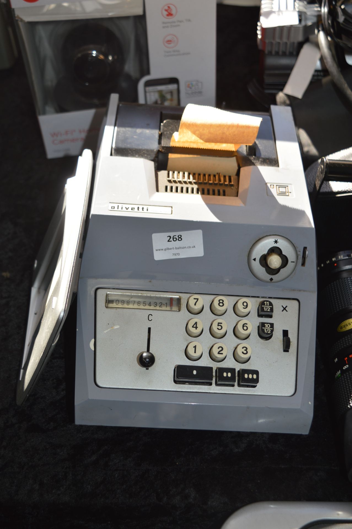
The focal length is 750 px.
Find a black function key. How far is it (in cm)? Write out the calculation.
Pixel: (193, 375)
Endpoints: (173, 374), (212, 376)
Apparent span = sqrt((212 - 173)**2 + (376 - 374)**2) = 39 px
Physical span ~ 3.5 cm
Distance from the camera = focal length * physical span / apparent span = 750 * 3.5 / 39 = 67.3 cm
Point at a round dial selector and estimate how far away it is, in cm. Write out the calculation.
Pixel: (272, 258)
Endpoints: (250, 271), (294, 246)
Apparent span = sqrt((294 - 250)**2 + (271 - 246)**2) = 51 px
Physical span ~ 4.7 cm
Distance from the camera = focal length * physical span / apparent span = 750 * 4.7 / 51 = 69.1 cm
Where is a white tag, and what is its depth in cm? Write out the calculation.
Pixel: (303, 71)
Endpoints: (292, 95), (314, 45)
Apparent span = sqrt((314 - 292)**2 + (95 - 45)**2) = 55 px
Physical span ~ 6.6 cm
Distance from the camera = focal length * physical span / apparent span = 750 * 6.6 / 55 = 90.0 cm
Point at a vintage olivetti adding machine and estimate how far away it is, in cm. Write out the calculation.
Pixel: (181, 280)
Endpoints: (173, 108), (195, 428)
Apparent span = sqrt((195 - 173)**2 + (428 - 108)**2) = 321 px
Physical span ~ 29.6 cm
Distance from the camera = focal length * physical span / apparent span = 750 * 29.6 / 321 = 69.2 cm
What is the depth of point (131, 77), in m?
1.003
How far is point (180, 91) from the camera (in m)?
0.963
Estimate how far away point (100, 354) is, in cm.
68.8
